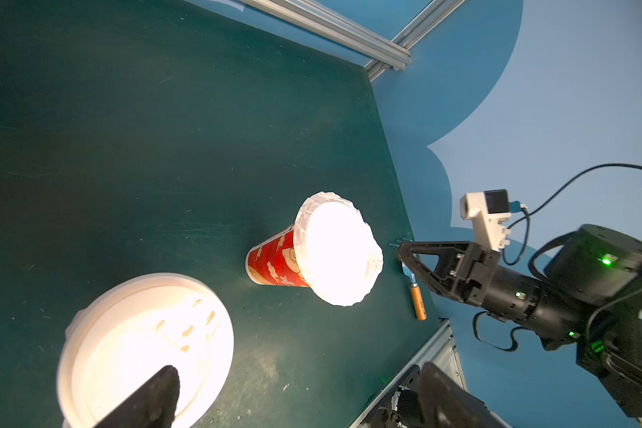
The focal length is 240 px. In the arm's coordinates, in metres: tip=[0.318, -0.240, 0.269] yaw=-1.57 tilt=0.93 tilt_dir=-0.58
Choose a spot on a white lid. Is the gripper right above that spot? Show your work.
White lid: pixel (146, 344)
Where the gripper would land: (226, 340)
Offset right in the picture ≈ -0.045 m
Offset up in the picture ≈ 0.002 m
Picture right, in the arm's axes = (cos(yaw), sin(yaw)) = (cos(-1.57), sin(-1.57)) = (0.001, -1.000)
Picture up, in the arm's axes = (-sin(yaw), cos(yaw)) = (1.000, 0.001)
Move = offset right · picture right + offset up · picture up = -0.045 · (0.001, -1.000) + 0.002 · (1.000, 0.001) = (0.002, 0.045) m
Goal = tip + move = (0.318, -0.240) + (0.002, 0.045) = (0.320, -0.195) m
Length of the move = √(0.002² + 0.045²) = 0.045 m
Lined up (within 0.02 m)? 0.045 ≥ 0.02, so no
